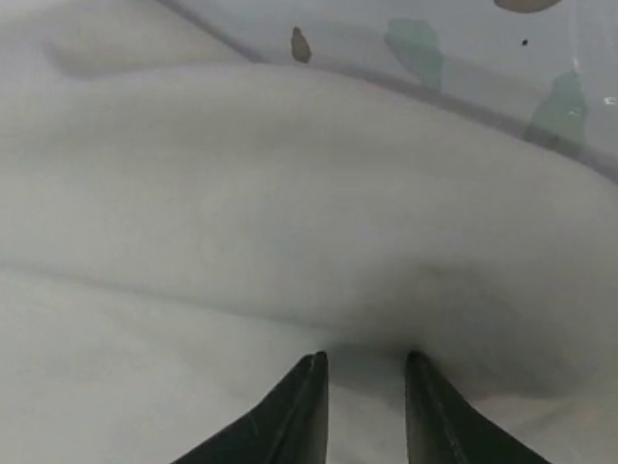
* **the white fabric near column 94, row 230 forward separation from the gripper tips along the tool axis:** 2 centimeters
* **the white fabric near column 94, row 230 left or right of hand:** left
